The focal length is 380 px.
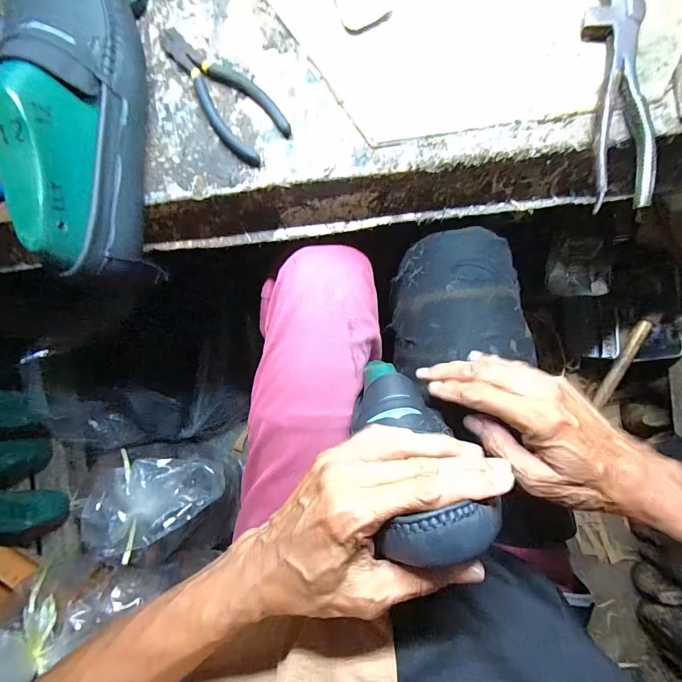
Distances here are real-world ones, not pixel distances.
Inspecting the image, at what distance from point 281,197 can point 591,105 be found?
28.4 centimetres

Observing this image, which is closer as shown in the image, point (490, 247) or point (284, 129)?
point (284, 129)

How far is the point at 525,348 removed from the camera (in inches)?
15.21

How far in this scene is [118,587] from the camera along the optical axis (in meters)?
0.61

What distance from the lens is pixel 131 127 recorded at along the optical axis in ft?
1.11

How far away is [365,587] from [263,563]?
6.9cm

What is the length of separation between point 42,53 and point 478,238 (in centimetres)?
39.3

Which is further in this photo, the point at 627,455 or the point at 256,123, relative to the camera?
the point at 256,123

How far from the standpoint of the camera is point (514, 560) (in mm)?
347

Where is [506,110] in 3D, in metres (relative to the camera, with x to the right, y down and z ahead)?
(0.144, -0.201, 0.331)

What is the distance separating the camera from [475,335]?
1.234 ft

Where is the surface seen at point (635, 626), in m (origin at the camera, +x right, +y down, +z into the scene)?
(0.661, 0.640, 0.843)

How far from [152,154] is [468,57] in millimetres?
302

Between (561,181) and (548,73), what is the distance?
9.5 centimetres

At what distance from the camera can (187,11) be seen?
1.192ft

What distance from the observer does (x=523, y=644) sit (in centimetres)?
26.2

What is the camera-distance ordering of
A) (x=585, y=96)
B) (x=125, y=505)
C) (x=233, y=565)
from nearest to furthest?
(x=233, y=565) < (x=585, y=96) < (x=125, y=505)

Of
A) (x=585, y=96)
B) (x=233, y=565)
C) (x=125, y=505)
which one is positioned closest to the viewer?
(x=233, y=565)

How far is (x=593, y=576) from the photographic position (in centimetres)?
85.9

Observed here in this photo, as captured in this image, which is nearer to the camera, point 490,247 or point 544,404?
point 544,404

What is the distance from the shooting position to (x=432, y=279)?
393 mm

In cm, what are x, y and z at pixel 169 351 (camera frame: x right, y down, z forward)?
(-34.8, 2.2, 76.9)

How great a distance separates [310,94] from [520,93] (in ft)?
0.61
